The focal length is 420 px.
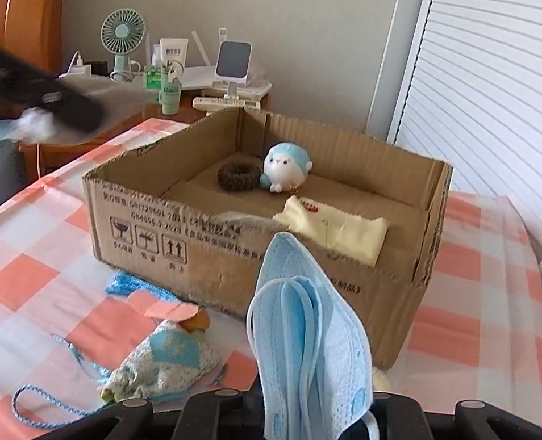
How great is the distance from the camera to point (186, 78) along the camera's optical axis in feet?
3.057

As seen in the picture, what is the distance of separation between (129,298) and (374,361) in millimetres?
182

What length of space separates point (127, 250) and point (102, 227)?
0.028 meters

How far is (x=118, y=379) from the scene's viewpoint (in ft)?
0.704

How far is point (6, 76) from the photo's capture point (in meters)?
0.135

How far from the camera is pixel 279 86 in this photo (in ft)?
3.522

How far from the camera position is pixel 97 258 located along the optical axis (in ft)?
1.083

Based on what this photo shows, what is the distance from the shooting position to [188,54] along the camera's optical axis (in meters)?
1.003

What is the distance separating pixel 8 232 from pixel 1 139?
521 mm

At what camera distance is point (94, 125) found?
176 millimetres

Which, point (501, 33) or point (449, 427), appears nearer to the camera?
point (449, 427)

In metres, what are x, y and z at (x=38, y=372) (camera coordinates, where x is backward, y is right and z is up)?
(-0.236, -0.156, -0.094)

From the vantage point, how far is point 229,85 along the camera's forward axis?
866mm

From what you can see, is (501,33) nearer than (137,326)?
No

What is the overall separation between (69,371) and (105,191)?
126 mm

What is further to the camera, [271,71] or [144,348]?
[271,71]

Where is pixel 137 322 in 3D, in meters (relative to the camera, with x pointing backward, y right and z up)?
(-0.285, -0.096, -0.070)

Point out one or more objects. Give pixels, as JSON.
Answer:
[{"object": "cardboard box", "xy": [261, 251]}]
